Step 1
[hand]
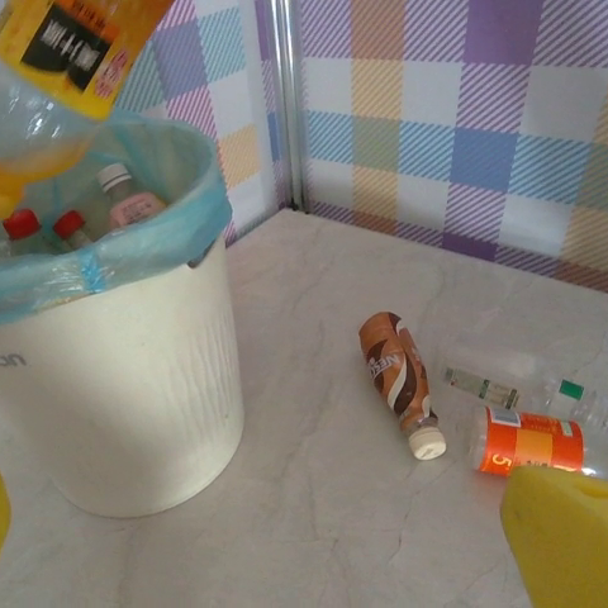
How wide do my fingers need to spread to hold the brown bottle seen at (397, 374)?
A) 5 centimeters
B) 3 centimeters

A

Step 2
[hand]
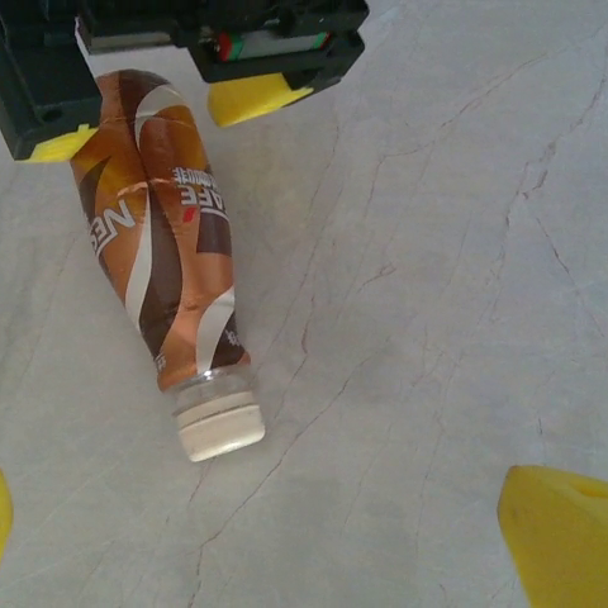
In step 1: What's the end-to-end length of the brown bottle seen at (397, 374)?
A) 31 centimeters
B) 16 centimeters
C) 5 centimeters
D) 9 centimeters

B

